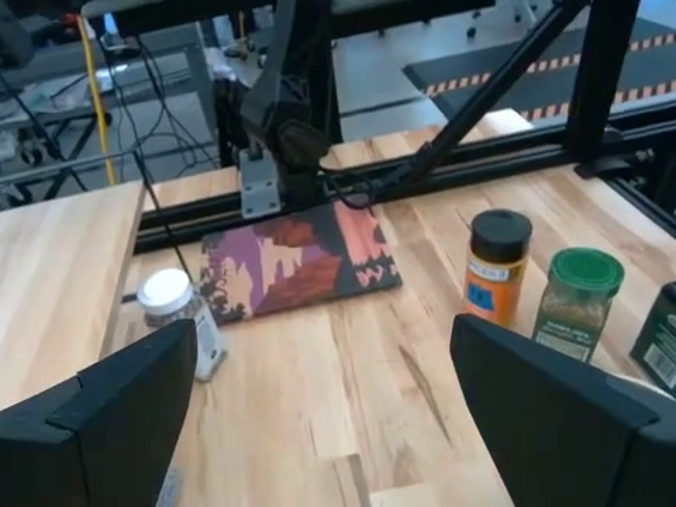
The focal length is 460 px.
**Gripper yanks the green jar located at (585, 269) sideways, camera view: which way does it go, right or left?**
left

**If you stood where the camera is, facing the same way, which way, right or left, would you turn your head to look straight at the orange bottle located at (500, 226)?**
right

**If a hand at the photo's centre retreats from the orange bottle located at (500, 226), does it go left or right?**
left

